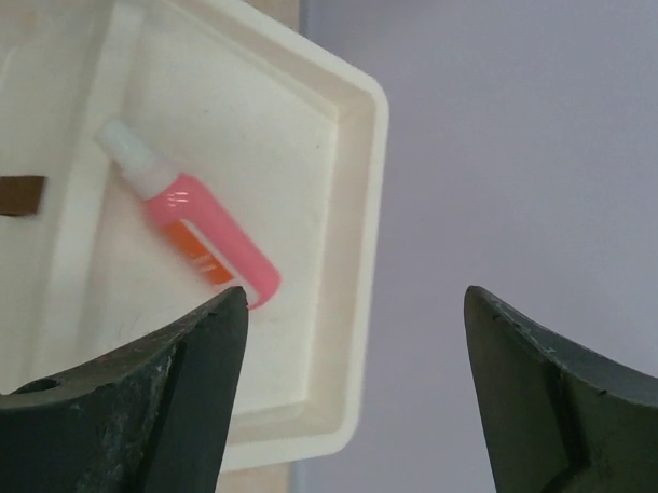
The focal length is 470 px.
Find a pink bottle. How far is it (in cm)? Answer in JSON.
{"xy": [191, 218], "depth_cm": 23.8}
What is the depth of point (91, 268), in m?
0.220
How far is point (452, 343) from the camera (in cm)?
55.5
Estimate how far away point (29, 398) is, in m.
0.066
